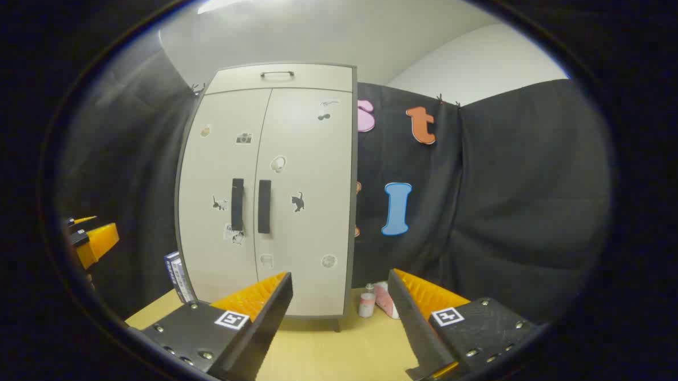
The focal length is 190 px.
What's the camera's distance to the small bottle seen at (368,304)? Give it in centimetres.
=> 62.6
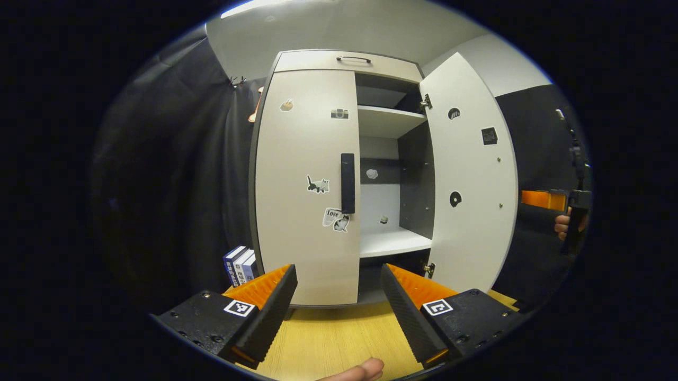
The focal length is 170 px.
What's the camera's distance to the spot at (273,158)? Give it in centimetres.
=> 36.1
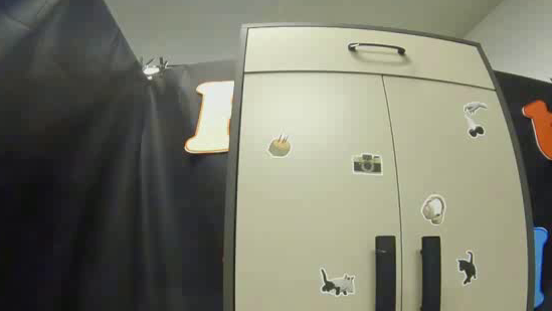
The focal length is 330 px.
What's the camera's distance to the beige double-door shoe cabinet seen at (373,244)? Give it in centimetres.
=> 42.4
